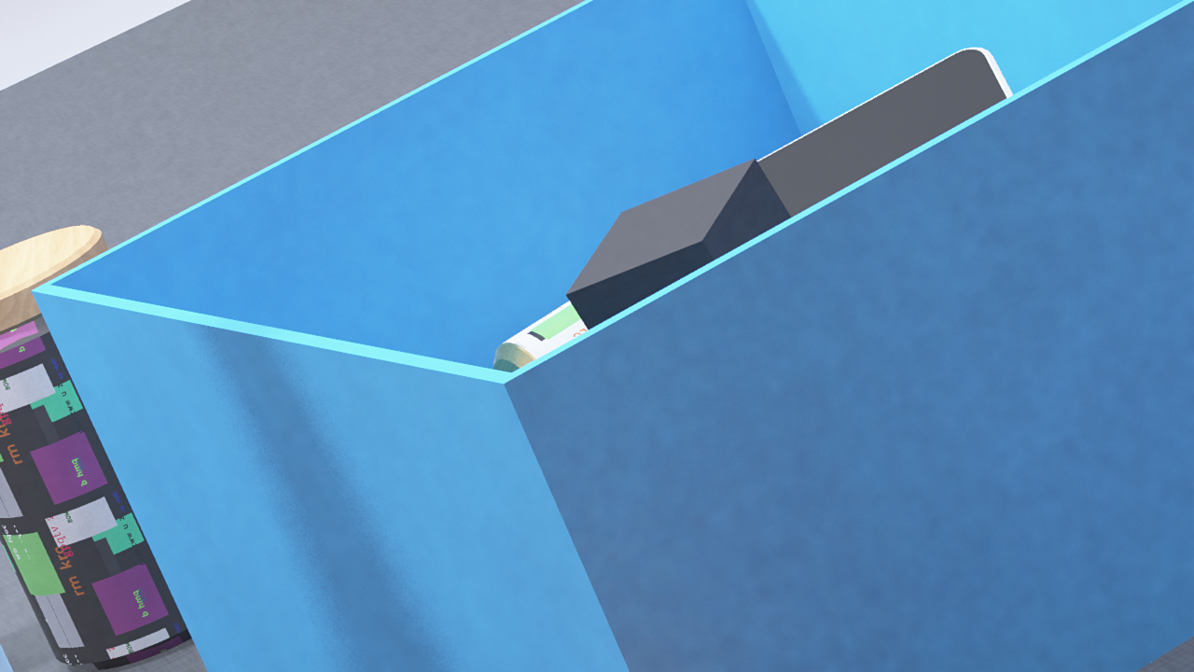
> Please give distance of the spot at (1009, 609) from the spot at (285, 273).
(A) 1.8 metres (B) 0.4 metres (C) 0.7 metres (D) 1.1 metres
B
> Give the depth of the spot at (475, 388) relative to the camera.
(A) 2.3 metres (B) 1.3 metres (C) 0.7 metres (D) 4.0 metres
B
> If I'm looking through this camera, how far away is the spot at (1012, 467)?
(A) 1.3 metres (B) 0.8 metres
A
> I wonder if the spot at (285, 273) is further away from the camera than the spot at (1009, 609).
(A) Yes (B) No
A
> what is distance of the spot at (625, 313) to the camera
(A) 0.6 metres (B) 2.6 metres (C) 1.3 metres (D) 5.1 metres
C
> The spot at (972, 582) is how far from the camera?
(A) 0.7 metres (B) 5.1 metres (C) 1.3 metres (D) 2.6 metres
C
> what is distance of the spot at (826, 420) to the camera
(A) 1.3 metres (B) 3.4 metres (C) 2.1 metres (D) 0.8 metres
A
